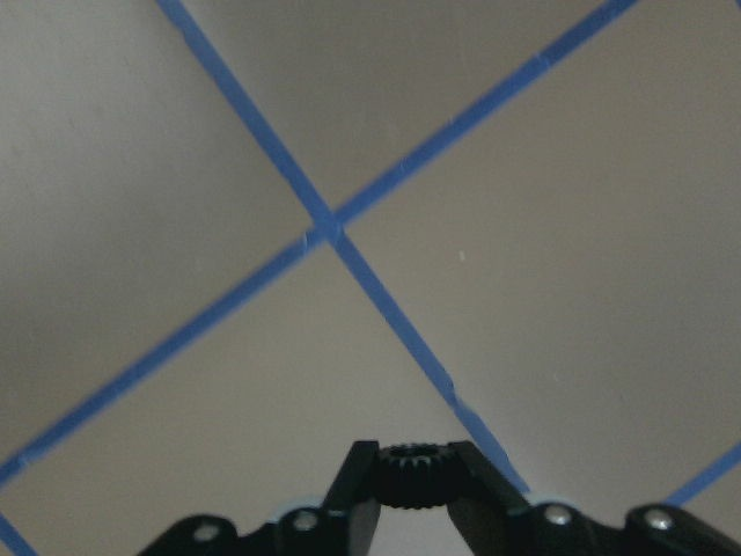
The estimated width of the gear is 21 mm.
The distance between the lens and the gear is 134 mm.
